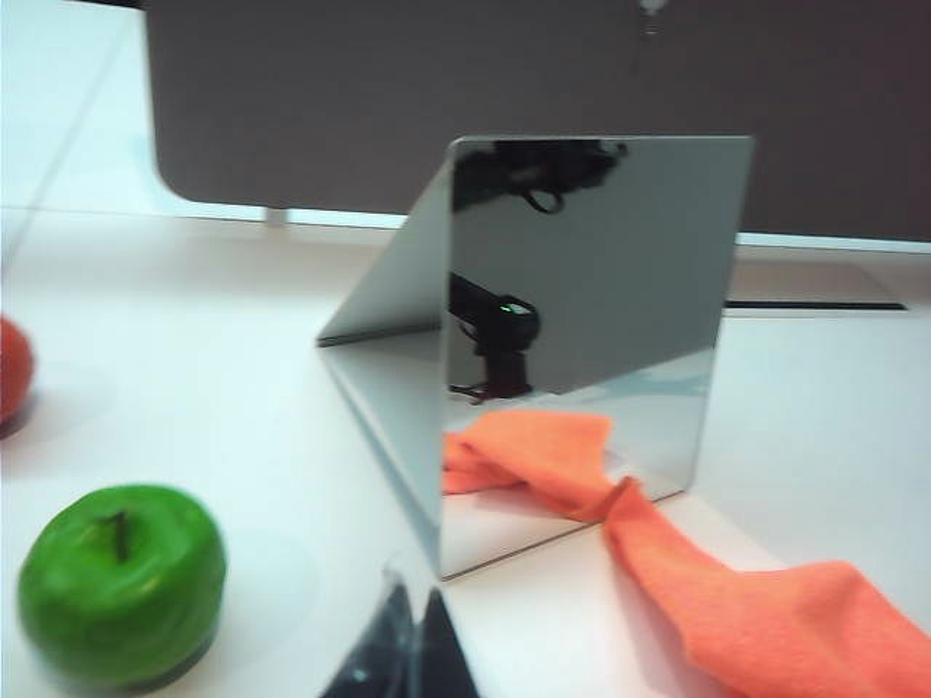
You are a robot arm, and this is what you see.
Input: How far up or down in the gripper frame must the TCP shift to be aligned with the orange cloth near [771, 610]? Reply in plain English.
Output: The TCP, moving up or down in gripper coordinates to center on the orange cloth near [771, 610], needs to go 18.7 cm down.
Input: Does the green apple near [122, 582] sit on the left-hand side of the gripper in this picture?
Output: Yep
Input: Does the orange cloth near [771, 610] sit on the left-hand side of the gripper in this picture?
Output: Nope
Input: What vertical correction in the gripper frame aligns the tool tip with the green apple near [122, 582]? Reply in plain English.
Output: The up/down offset of the green apple near [122, 582] from the tool axis, in gripper coordinates, is 12.7 cm down.
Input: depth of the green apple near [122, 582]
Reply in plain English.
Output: The camera is 26.0 cm from the green apple near [122, 582].
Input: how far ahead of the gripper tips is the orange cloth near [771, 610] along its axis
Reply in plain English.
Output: I'd say 15.8 cm.
